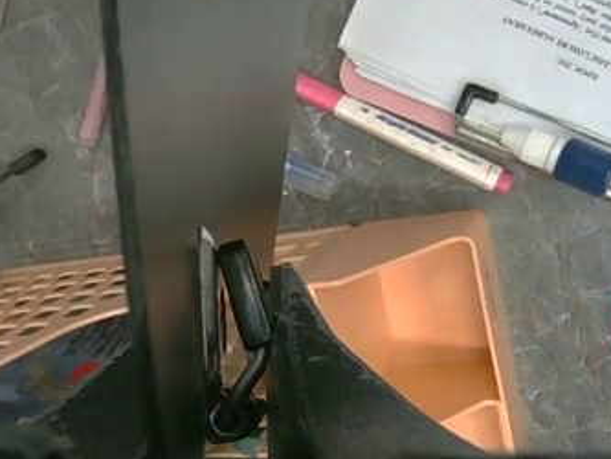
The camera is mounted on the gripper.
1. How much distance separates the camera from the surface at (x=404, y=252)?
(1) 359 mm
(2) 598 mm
1
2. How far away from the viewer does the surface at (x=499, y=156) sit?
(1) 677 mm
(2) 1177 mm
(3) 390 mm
3
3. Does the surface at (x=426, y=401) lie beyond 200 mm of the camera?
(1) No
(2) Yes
2
